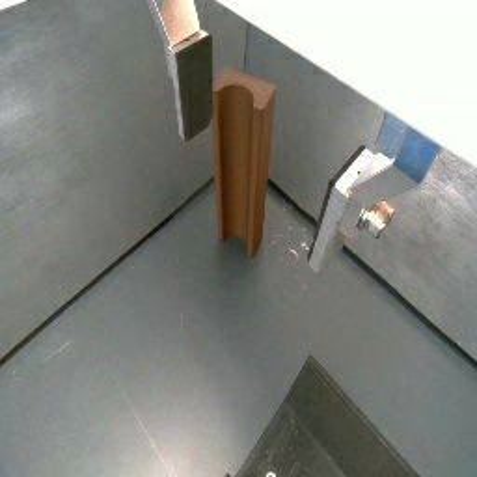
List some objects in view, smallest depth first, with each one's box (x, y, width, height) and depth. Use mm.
- black plastic tray: [237, 358, 180, 119], 246 mm
- brown grooved block: [212, 69, 64, 188], 255 mm

